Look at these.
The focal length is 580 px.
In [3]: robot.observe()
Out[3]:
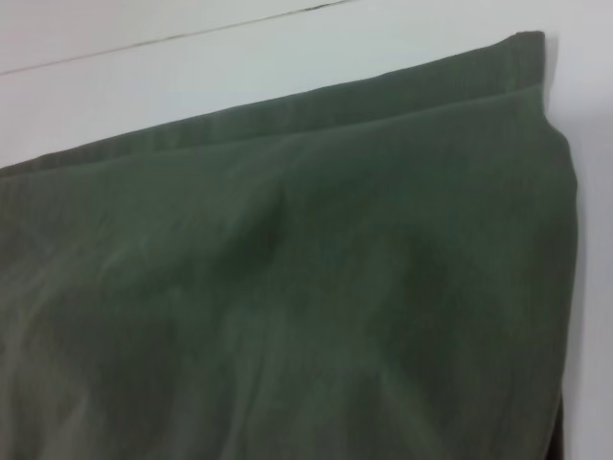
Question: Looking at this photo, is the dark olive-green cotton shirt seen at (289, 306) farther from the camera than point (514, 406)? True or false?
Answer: true

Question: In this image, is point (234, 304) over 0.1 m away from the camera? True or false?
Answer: true

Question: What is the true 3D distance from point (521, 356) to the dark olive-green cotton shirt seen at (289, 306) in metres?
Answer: 0.106

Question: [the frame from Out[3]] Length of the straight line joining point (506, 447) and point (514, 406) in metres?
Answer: 0.015

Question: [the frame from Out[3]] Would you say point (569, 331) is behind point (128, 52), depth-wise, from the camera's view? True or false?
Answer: false

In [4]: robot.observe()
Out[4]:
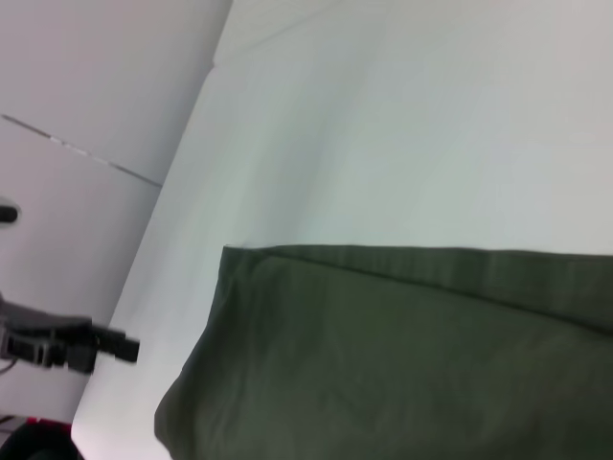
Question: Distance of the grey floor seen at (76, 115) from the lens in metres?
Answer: 0.930

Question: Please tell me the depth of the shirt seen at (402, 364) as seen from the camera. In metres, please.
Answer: 0.369

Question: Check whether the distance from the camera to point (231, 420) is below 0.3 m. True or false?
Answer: false

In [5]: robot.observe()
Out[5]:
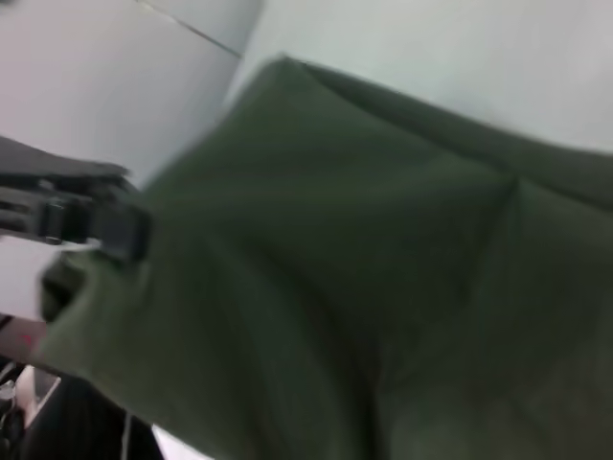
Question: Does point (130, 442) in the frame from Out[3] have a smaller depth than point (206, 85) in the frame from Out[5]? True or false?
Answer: true

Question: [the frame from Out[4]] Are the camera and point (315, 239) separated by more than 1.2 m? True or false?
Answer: false

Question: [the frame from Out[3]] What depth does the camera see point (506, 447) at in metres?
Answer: 0.218

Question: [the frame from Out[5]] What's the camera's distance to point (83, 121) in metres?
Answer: 0.726

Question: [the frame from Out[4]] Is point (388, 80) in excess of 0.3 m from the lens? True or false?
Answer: true

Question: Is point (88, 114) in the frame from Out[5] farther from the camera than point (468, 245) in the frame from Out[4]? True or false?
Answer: true

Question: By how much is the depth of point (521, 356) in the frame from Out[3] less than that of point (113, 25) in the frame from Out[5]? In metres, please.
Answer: 0.487

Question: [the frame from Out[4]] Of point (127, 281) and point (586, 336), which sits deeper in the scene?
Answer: point (127, 281)

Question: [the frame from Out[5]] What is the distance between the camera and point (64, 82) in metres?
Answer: 0.705

